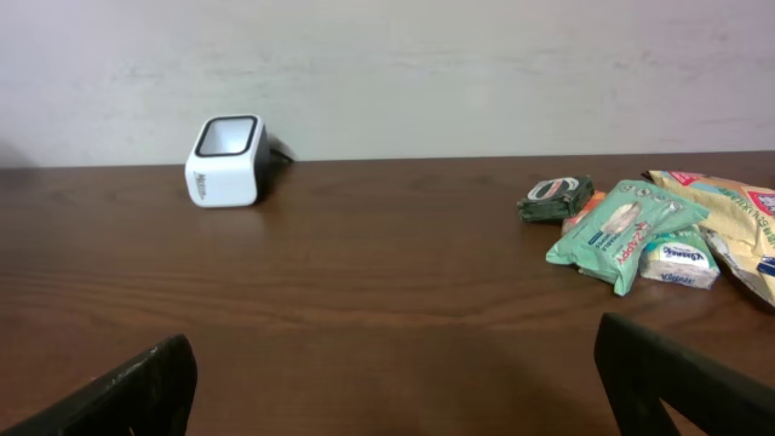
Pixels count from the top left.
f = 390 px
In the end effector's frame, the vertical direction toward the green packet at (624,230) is down.
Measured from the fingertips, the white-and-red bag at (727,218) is 0.425 m away.
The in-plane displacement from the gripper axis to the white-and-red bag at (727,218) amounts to 0.322 m to the right and 0.083 m down.
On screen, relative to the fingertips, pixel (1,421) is lower.
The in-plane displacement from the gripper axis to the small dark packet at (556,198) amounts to 0.181 m to the right and 0.084 m down.
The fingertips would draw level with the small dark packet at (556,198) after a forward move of 0.315 m.
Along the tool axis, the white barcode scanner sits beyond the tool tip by 0.390 m.
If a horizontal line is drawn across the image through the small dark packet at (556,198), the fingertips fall below it.
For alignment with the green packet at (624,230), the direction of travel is right.
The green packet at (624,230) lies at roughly 0.348 m from the camera.
